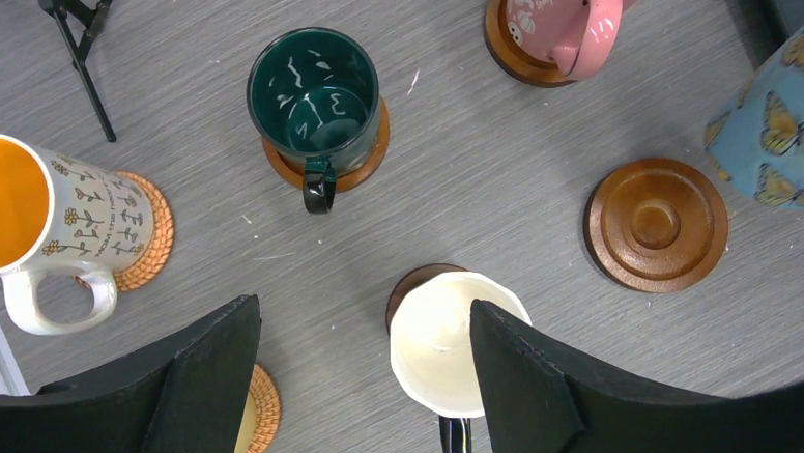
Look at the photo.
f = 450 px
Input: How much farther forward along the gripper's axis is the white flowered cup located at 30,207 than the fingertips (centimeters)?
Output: 15.4 centimeters
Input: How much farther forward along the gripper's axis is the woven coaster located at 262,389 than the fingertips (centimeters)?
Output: 7.0 centimeters
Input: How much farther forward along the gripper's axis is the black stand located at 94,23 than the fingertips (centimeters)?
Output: 32.7 centimeters
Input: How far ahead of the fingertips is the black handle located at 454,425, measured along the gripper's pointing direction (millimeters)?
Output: 9 millimeters
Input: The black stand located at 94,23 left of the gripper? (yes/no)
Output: yes
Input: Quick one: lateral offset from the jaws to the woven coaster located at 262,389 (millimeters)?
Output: 88 millimeters left
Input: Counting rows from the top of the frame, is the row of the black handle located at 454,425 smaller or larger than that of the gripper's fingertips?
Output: larger
